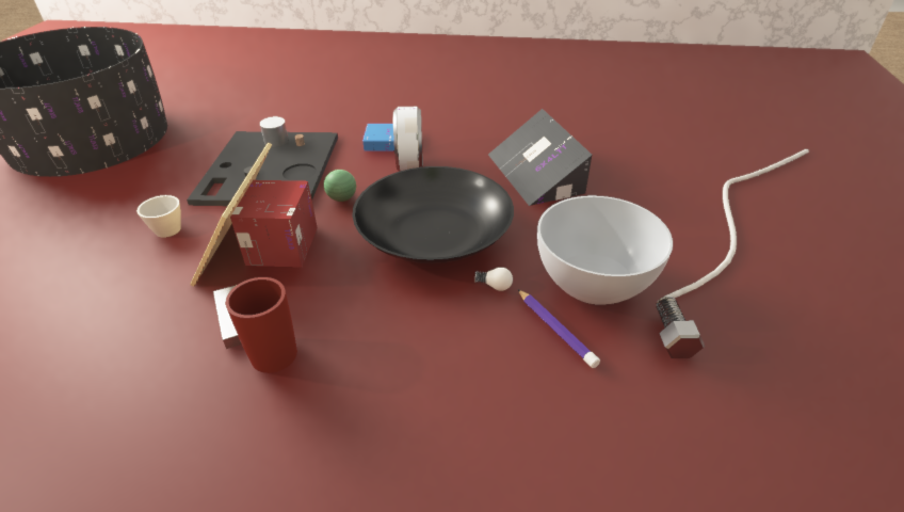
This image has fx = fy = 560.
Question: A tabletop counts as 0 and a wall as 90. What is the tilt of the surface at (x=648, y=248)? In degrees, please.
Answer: Around 67°.

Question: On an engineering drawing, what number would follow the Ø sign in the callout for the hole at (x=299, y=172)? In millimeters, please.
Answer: Around 44 mm.

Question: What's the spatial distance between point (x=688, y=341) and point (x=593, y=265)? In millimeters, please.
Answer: Around 138 mm.

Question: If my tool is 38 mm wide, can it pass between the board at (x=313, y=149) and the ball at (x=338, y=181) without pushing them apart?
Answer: No.

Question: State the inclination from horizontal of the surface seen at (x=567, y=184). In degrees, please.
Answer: Around 90°.

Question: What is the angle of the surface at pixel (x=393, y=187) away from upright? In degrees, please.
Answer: Around 42°.

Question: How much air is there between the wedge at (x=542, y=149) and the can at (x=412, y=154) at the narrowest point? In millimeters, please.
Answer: Around 93 mm.

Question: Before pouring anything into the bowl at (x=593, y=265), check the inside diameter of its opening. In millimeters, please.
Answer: Around 124 mm.

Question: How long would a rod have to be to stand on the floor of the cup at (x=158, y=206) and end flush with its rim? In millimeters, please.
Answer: Around 27 mm.

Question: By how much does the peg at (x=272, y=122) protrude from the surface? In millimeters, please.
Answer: Around 30 mm.

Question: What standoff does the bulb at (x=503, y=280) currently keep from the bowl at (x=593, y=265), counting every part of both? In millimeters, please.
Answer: Around 34 mm.

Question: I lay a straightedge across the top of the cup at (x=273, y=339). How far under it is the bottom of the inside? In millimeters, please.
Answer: Around 71 mm.

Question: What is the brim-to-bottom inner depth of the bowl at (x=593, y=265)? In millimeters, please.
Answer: Around 59 mm.

